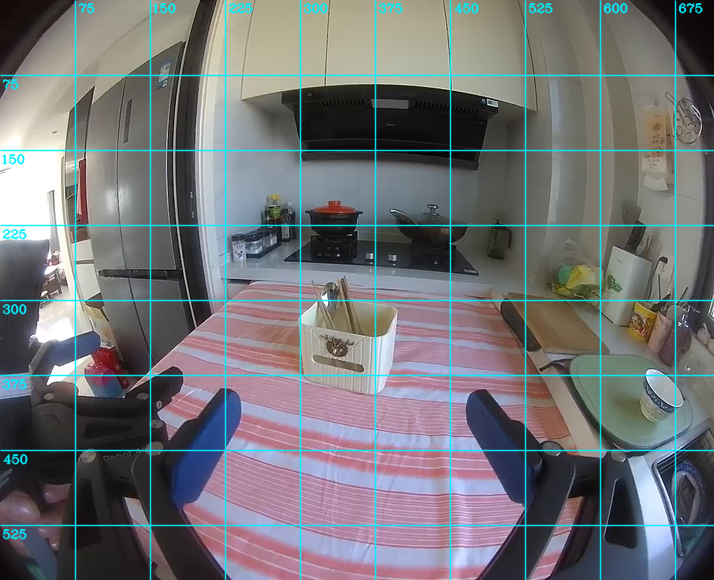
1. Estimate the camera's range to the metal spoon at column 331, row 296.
55.3 cm.
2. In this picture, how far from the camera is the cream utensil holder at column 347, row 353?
45.6 cm.
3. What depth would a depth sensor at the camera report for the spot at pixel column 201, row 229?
86.8 cm.
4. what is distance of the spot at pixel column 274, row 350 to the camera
59.7 cm.
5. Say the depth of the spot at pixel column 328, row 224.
111.3 cm.
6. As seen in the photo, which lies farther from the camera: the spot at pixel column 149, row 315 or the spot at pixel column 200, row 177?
The spot at pixel column 149, row 315.
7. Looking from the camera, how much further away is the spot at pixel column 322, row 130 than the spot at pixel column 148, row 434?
99.9 cm.
